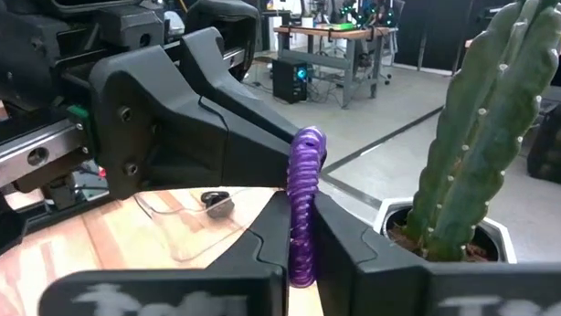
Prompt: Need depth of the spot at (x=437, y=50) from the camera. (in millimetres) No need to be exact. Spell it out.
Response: four thousand five hundred ninety-four millimetres

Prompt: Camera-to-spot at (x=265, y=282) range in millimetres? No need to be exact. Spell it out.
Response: thirty-five millimetres

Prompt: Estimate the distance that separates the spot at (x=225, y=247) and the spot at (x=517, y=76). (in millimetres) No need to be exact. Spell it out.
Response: four hundred thirty-four millimetres

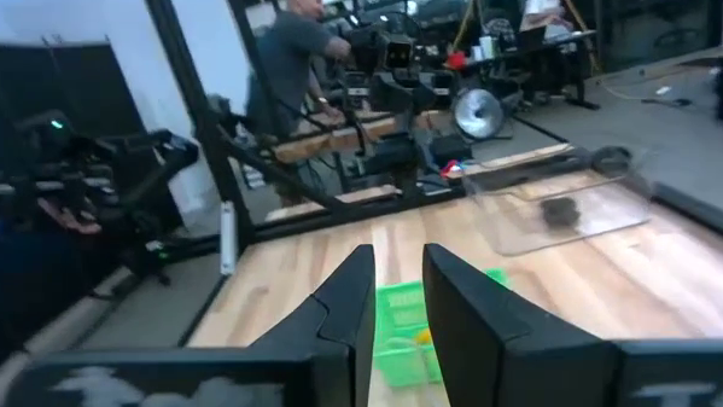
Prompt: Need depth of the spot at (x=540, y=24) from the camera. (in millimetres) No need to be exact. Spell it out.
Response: four thousand one hundred seventy-two millimetres

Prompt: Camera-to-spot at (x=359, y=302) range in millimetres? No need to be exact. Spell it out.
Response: seventy-two millimetres

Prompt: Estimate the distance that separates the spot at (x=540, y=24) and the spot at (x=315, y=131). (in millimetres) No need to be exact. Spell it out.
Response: three thousand four hundred fifty-four millimetres

